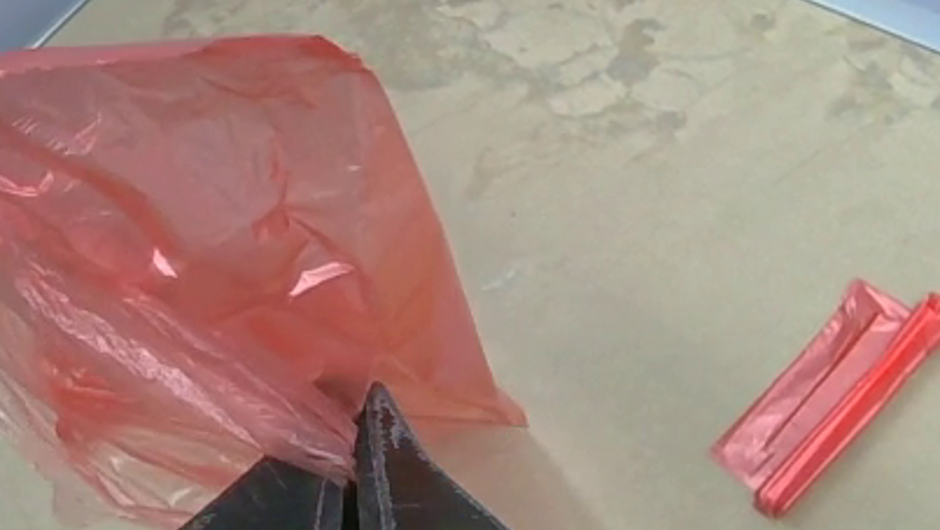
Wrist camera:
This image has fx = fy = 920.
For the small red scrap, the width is 4.3 cm.
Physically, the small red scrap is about 11.3 cm in length.
